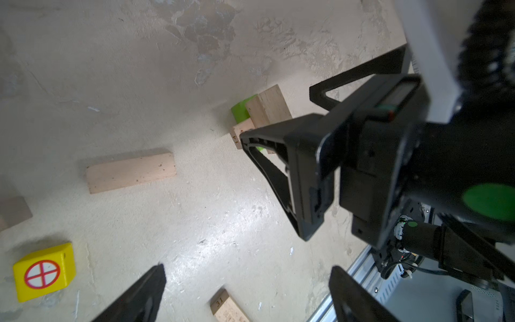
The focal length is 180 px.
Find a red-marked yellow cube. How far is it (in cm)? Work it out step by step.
Location: (45, 270)
Endpoints: (38, 251), (50, 292)
Span in pixels = sqrt((50 - 38)^2 + (292 - 251)^2) = 43 px
True span ≈ 3.3 cm
Distance = focal length * true span / span in pixels = 180 * 3.3 / 43 = 13.8 cm
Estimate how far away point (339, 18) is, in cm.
34.0
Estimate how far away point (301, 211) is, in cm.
8.9
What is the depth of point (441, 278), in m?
0.466
